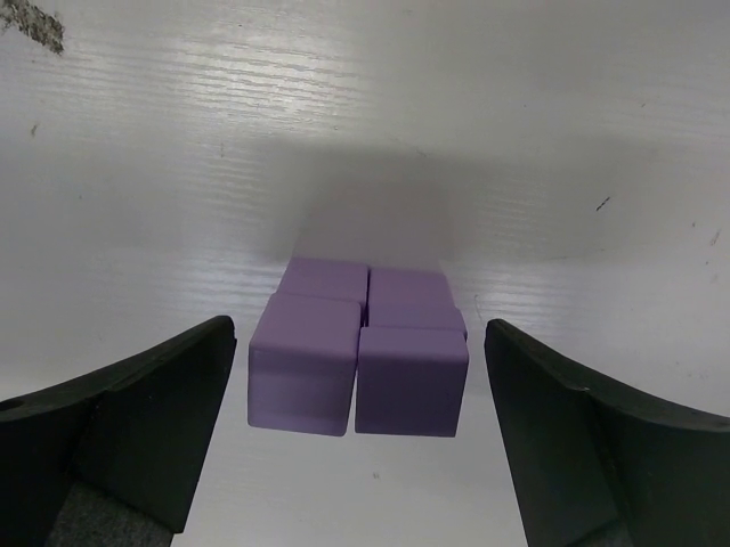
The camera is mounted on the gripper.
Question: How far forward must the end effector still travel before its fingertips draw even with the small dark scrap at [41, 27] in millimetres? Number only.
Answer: 68

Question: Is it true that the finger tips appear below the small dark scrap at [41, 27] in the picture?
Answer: yes

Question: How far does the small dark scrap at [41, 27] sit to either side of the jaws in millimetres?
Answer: left by 101

